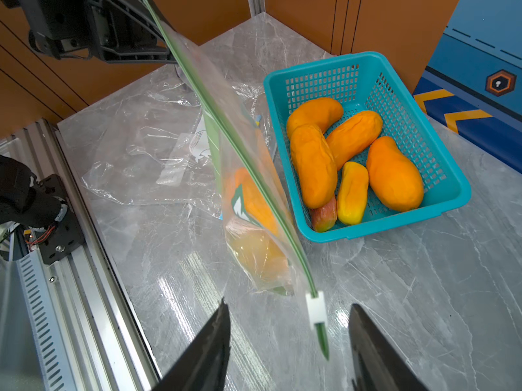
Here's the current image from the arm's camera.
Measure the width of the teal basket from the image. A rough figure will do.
Approximately 261 mm

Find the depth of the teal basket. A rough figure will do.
Approximately 500 mm

